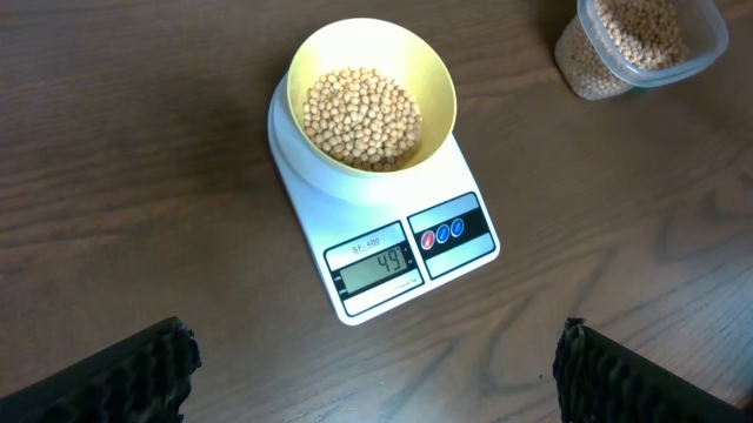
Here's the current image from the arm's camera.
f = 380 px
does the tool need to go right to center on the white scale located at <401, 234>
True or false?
True.

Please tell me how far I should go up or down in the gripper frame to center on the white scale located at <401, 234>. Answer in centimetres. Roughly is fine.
Move the gripper 8 centimetres down.

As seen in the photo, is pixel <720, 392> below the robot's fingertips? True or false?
True.

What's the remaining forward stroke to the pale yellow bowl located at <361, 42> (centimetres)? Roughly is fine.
Approx. 24 centimetres.

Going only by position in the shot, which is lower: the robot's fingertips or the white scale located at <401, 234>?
The robot's fingertips are lower in the shot.

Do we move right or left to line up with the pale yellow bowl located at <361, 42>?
Left.

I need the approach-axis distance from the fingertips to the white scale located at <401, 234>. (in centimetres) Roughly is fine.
Approx. 20 centimetres.

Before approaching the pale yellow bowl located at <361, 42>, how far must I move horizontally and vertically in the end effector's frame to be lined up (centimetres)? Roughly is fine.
Left 1 centimetre, then up 6 centimetres.

